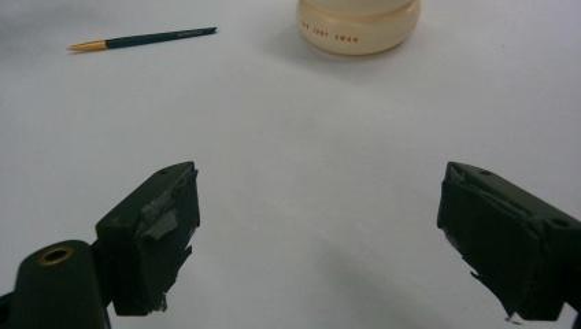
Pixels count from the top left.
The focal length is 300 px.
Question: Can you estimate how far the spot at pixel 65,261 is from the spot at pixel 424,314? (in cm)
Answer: About 13.7 centimetres, straight-line.

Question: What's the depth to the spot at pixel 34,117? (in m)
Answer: 0.238 metres from the camera.

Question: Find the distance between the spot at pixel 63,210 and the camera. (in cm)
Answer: Close to 18.3 centimetres.

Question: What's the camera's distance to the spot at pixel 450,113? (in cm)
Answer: 19.9 centimetres from the camera.

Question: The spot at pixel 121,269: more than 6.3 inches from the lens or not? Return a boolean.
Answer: False

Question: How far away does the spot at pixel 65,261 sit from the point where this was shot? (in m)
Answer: 0.060 metres.

